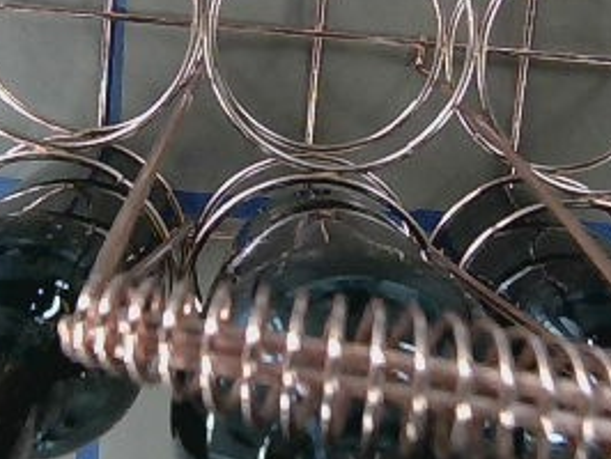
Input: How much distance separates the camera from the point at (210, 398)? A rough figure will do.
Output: Somewhere near 142 mm.
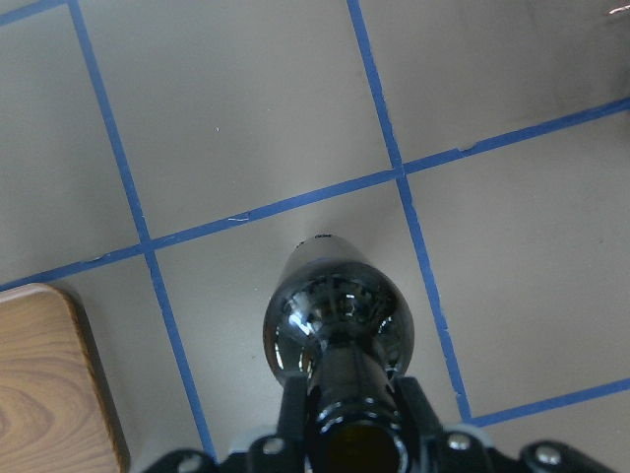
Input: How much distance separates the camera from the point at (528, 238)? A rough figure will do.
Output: Somewhere near 408 mm.
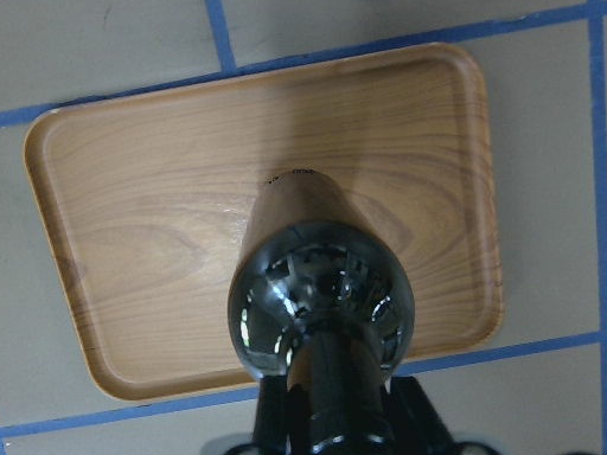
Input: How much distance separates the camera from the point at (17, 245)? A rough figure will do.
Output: Somewhere near 393 mm.
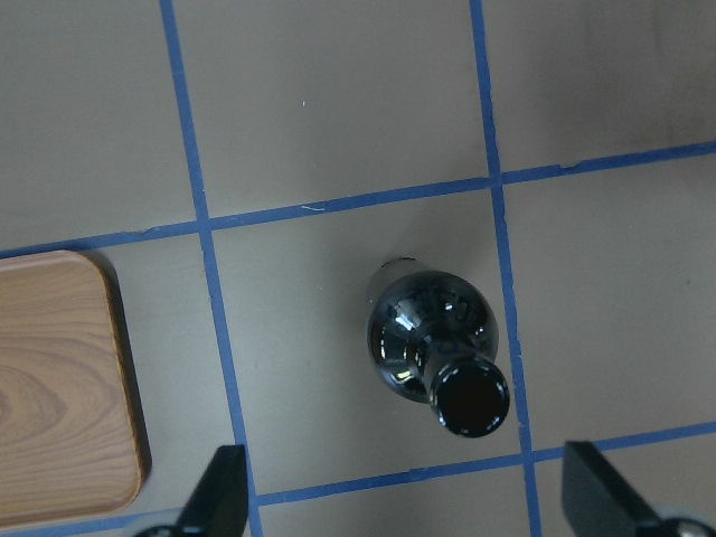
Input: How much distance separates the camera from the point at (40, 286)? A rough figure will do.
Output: Somewhere near 427 mm.
